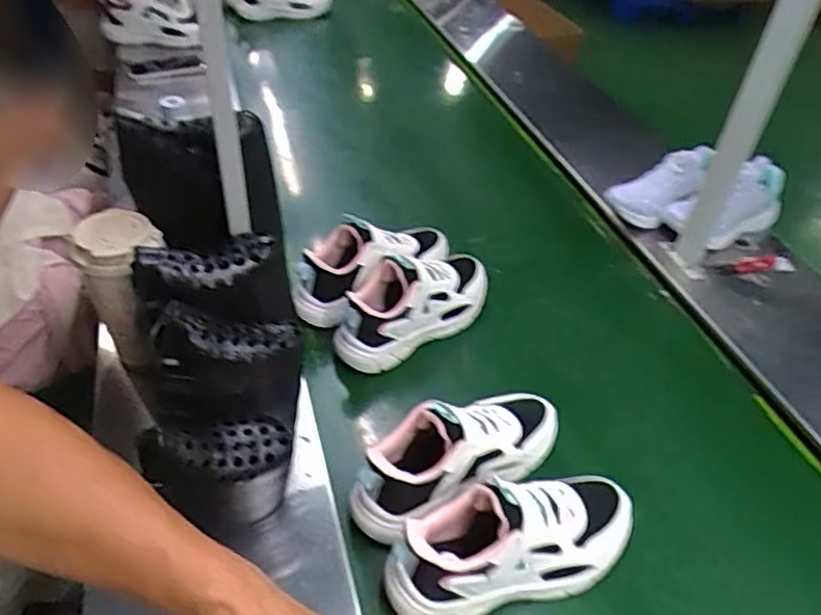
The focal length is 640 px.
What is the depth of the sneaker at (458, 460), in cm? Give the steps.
Edge pixels: (348, 508), (553, 404)
Real span parallel to the image plane ≈ 24.5 cm
Apparent span = √((553 − 348)² + (508 − 404)²) = 230 px
Depth = focal length × real span / apparent span = 640 × 24.5 / 230 = 68.2 cm
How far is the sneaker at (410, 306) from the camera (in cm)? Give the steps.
Edge pixels: (333, 346), (484, 265)
Real span parallel to the image plane ≈ 23.1 cm
Apparent span = √((484 − 333)² + (346 − 265)²) = 171 px
Depth = focal length × real span / apparent span = 640 × 23.1 / 171 = 86.5 cm
